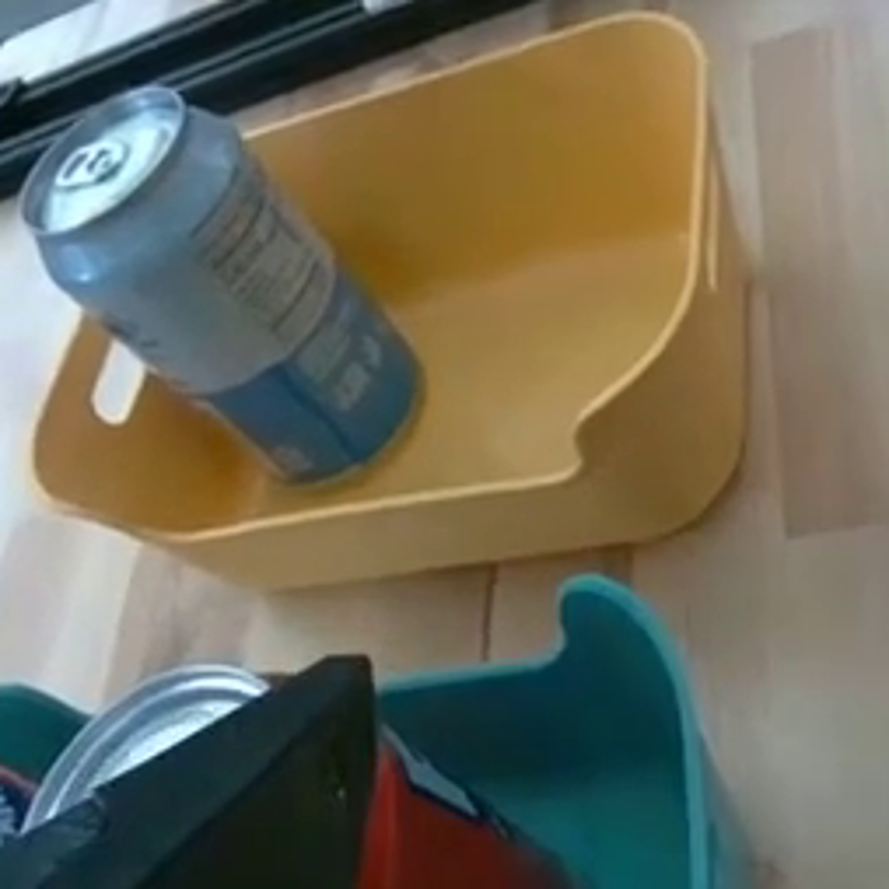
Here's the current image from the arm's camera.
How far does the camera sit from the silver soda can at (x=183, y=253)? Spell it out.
thirty centimetres
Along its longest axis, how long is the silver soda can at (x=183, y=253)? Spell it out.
thirteen centimetres
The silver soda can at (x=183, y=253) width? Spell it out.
six centimetres
